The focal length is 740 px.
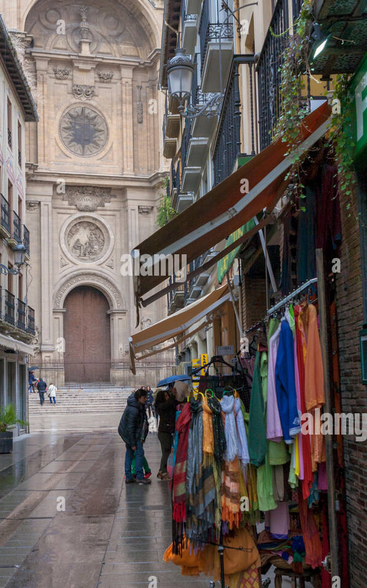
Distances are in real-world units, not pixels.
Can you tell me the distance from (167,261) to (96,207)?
37.8m

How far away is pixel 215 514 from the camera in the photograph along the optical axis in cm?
499

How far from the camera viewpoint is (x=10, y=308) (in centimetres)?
2626

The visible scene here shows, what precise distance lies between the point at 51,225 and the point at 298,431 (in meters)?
38.4

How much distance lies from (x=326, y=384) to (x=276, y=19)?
3.87m

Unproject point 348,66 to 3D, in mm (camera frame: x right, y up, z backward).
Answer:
(1028, 1417, -4664)

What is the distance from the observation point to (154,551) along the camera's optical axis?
7539 mm

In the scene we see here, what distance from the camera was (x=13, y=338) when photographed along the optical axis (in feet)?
83.1

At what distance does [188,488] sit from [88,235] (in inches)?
1548

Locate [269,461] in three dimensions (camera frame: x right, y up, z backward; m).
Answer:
(0.58, -1.14, -5.07)

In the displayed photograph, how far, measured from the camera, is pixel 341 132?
194 inches

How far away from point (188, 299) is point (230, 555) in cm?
1846

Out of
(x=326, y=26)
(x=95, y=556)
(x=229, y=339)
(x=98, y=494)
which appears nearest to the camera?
(x=326, y=26)

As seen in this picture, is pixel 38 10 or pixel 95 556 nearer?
pixel 95 556

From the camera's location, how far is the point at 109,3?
44.4 meters

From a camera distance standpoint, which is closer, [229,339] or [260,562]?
[260,562]

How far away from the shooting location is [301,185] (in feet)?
19.1

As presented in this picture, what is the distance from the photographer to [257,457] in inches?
197

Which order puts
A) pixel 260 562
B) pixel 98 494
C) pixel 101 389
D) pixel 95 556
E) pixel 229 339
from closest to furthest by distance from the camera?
1. pixel 260 562
2. pixel 95 556
3. pixel 98 494
4. pixel 229 339
5. pixel 101 389

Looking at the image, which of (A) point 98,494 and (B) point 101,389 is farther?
(B) point 101,389

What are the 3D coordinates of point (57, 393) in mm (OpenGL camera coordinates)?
(-6365, -5010, -37175)

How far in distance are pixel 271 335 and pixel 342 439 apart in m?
0.90

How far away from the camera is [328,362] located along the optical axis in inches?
212
